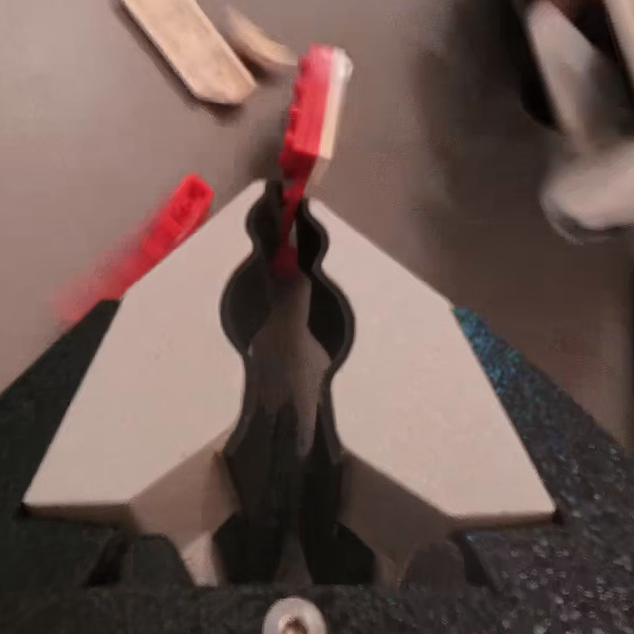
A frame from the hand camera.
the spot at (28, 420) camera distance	2.9 inches
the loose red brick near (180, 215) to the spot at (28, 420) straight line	2.8 inches
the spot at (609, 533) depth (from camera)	2.6 inches
